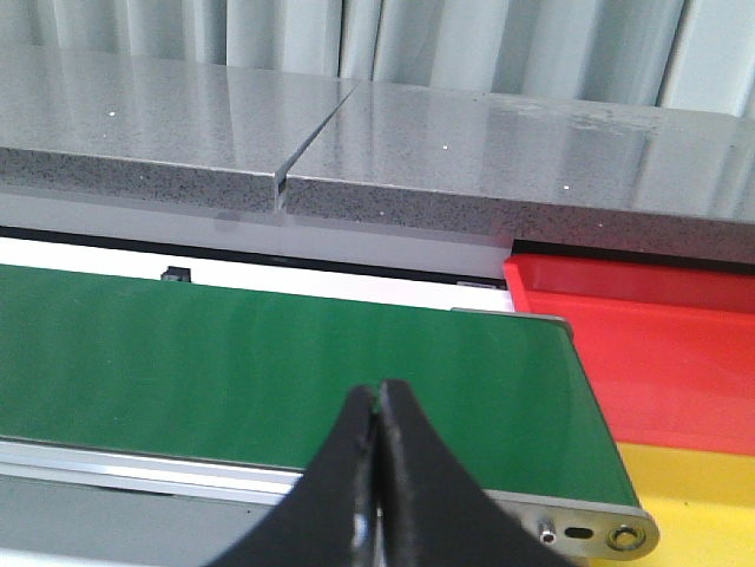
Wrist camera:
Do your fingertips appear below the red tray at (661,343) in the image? Yep.
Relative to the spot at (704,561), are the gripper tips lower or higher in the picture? Higher.
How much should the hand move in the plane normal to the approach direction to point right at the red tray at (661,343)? Right: 0.236 m, then down: 0.154 m.
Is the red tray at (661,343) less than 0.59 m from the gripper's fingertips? Yep.
